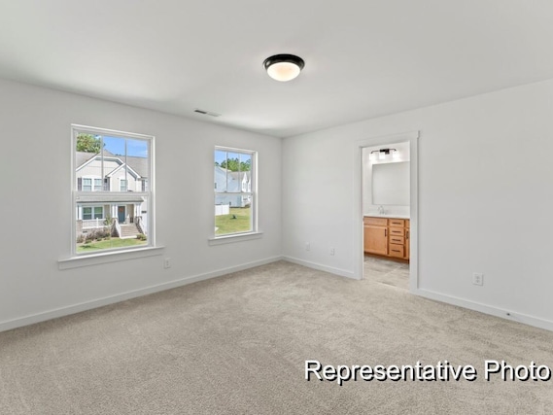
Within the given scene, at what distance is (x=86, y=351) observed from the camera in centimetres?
227

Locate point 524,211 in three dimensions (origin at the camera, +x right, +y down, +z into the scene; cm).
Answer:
(250, 4, 290)

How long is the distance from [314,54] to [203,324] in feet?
8.74

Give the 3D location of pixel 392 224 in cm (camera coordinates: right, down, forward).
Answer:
(224, 32, 550)

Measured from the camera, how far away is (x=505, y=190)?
300cm

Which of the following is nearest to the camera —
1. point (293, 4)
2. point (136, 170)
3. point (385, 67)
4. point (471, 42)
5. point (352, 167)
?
point (293, 4)

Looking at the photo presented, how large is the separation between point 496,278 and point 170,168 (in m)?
4.11

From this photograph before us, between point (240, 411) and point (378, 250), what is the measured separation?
4.65 meters

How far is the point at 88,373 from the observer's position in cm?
199

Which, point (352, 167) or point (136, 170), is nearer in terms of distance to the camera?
point (136, 170)

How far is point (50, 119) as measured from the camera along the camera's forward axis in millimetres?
2836

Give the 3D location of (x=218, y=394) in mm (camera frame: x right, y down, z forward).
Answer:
(-384, 1221, 1811)

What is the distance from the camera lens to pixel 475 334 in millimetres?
2618

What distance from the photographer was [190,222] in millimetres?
4064

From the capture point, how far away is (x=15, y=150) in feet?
8.67

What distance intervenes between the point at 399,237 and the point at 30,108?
18.8 ft

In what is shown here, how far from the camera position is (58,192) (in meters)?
2.91

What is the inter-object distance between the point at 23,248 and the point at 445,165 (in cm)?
469

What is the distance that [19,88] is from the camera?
2.65 metres

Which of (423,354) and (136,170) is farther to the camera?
(136,170)

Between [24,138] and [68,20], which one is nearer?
[68,20]

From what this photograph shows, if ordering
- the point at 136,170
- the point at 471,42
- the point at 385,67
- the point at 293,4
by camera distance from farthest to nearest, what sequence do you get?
the point at 136,170
the point at 385,67
the point at 471,42
the point at 293,4

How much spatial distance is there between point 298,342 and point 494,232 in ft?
7.95
